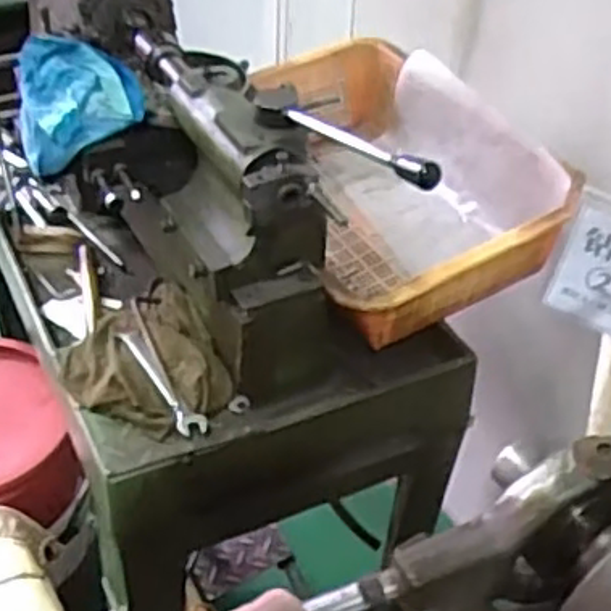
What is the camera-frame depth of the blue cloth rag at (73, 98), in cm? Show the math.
Edge pixels: (52, 34), (52, 177)
Real span parallel to the image plane ≈ 13.2 cm
Span in the image = 177 - 34 = 143 px
Focal length ≈ 910 px
Distance = focal length * real span / span in the image = 910 * 13.2 / 143 = 84.0 cm
